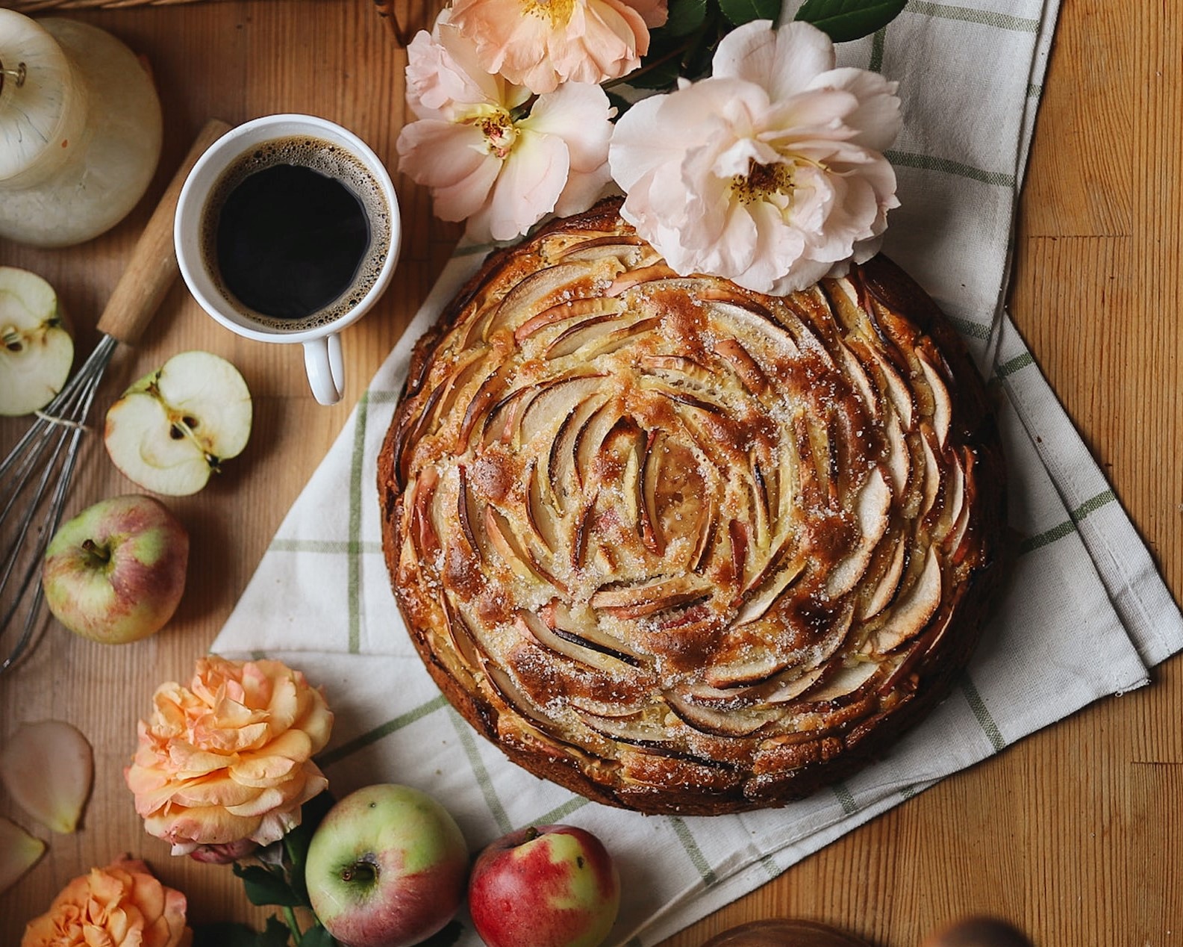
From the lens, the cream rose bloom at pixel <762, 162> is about 59 cm away.
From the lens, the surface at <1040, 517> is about 69 cm away.
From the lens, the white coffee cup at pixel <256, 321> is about 67 cm away.
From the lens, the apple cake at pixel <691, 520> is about 63 cm away.
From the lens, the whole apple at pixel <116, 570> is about 70 cm away.
